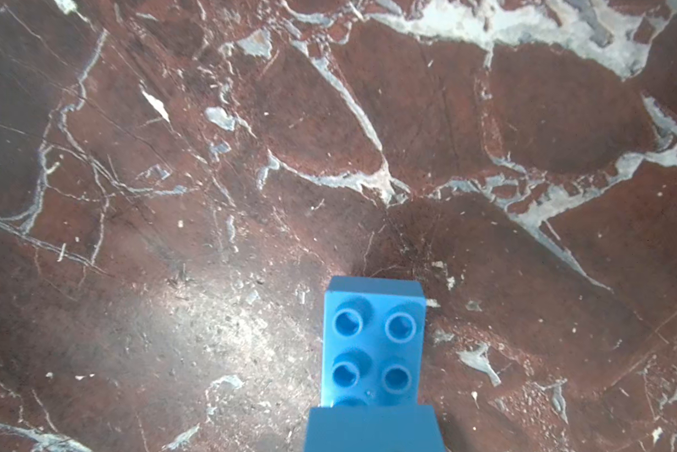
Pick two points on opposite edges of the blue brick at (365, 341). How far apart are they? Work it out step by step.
Physical size ≈ 3.1 cm
Opposite edges: (323, 340), (422, 344)
Apparent size = √((422 - 323)² + (344 - 340)²) = 99 px
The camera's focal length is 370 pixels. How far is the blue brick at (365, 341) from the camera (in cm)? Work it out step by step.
Distance from the camera = focal length · physical size / apparent size = 370 · 3.1 / 99 = 11.6 cm
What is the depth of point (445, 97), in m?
0.155
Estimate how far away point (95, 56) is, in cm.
15.4
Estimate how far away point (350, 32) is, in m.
0.150
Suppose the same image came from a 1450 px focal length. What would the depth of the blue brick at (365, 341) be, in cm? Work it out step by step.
Distance from the camera = focal length · physical size / apparent size = 1450 · 3.1 / 99 = 45.4 cm
